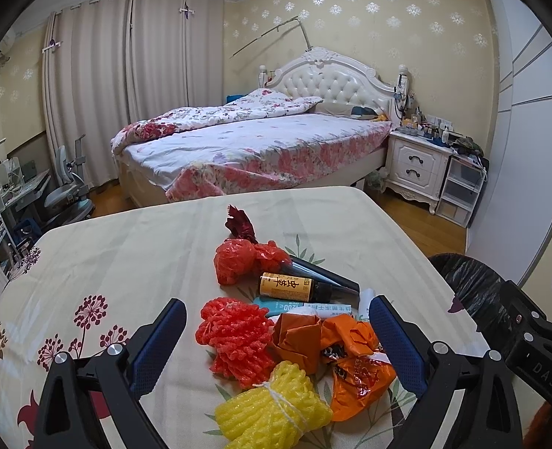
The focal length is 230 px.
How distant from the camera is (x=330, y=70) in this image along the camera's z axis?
6.356 ft

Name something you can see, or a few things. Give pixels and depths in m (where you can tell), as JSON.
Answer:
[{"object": "bin", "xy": [473, 285]}, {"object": "red plastic bag", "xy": [236, 259], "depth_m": 0.214}, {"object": "dark red scrap", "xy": [240, 222], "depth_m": 0.295}, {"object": "small brown bottle", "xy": [292, 287], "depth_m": 0.207}, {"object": "bed", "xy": [255, 148], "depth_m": 0.769}, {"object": "cloth-covered table", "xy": [125, 256], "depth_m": 0.277}]

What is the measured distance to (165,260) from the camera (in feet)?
0.889

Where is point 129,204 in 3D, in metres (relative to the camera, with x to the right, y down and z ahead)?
(-1.371, -0.205, 1.809)

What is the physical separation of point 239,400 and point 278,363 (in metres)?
0.041

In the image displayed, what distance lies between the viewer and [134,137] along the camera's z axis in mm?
1090

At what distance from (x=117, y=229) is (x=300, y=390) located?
39.2 centimetres

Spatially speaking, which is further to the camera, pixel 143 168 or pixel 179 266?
pixel 143 168

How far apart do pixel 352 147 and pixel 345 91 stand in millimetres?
1213

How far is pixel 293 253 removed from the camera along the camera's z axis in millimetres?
278

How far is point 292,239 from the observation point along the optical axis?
30.2 cm

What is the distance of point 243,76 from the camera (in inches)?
111.43

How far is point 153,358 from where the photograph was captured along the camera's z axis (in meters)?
0.067

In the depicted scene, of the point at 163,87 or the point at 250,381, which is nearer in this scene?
the point at 250,381

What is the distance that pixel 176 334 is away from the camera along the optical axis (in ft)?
0.294

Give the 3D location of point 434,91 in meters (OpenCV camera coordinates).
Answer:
(1.418, -1.229, 1.404)

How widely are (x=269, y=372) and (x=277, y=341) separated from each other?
0.076 feet

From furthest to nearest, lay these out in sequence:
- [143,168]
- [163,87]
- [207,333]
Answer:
[163,87] > [143,168] > [207,333]
